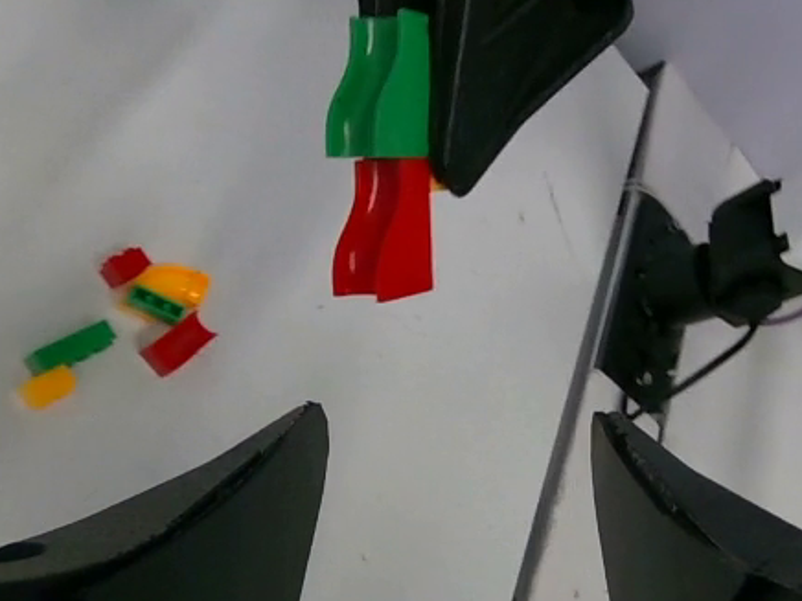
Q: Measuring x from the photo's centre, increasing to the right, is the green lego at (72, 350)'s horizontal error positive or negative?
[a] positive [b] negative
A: b
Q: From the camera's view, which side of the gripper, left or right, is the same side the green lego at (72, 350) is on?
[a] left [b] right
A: a
